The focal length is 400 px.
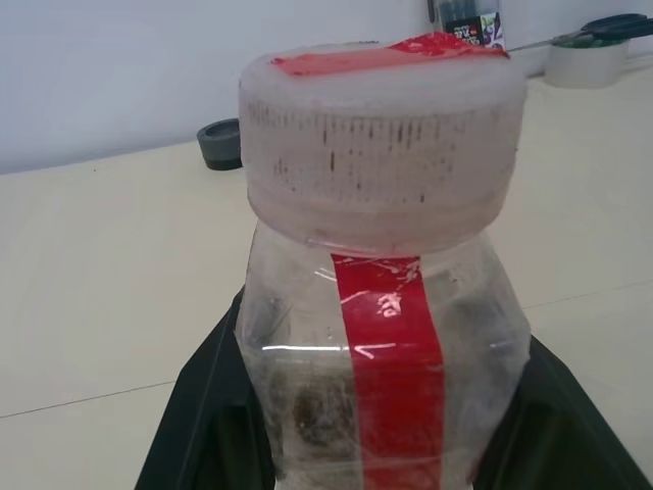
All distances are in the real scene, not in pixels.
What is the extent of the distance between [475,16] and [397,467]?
537 mm

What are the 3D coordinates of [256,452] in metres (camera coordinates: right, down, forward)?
(-0.011, 0.033, 0.063)

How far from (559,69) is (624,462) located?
1.893ft

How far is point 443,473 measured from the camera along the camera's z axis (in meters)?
0.06

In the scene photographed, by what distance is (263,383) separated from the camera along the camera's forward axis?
0.202 ft

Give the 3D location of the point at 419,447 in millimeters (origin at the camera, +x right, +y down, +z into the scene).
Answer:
(14, 31, 61)

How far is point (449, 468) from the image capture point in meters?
0.06

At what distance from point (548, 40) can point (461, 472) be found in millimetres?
612

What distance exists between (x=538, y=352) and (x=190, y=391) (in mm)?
58

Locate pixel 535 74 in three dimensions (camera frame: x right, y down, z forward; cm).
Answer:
(28.7, -23.9, 55.7)

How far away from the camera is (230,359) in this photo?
66 millimetres

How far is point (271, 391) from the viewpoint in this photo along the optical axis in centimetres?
6.1

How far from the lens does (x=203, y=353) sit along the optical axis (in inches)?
2.73

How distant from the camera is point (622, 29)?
49.1 centimetres

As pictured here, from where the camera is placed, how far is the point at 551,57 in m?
0.52

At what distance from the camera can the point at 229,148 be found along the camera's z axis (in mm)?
440
